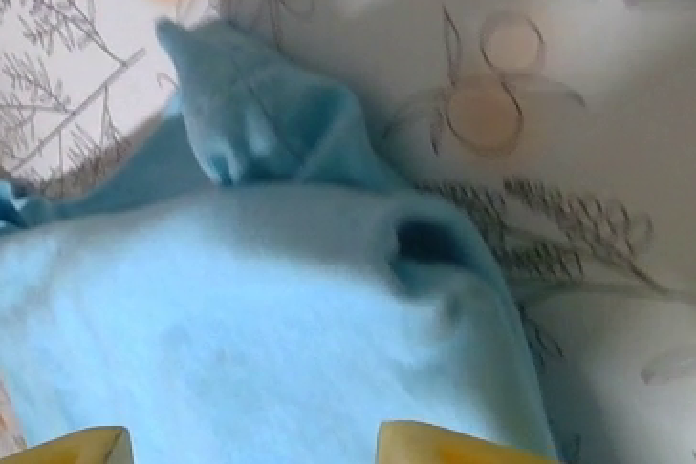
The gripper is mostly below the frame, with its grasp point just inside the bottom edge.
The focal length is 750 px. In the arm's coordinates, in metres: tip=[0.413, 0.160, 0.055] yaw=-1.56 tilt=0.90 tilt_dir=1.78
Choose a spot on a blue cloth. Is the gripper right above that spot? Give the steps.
Blue cloth: pixel (255, 298)
Where the gripper would land: (395, 354)
Error right in the image ≈ -0.028 m
Error up in the image ≈ -0.008 m (measured parallel to the ground, though from here the point appears above the landing spot)
Image right, in the arm's axes = (cos(yaw), sin(yaw)) = (cos(-1.56), sin(-1.56)) = (0.011, -1.000)
Image up, in the arm's axes = (-sin(yaw), cos(yaw)) = (1.000, 0.011)
Move = error right × image right + error up × image up = -0.028 × (0.011, -1.000) + (-0.008) × (1.000, 0.011) = (-0.008, 0.028) m
Target = tip + move = (0.413, 0.160) + (-0.008, 0.028) = (0.405, 0.188) m
Length of the move = √((-0.008)² + 0.028²) = 0.029 m
Lined up (within 0.02 m)? 0.029 ≥ 0.02, so no
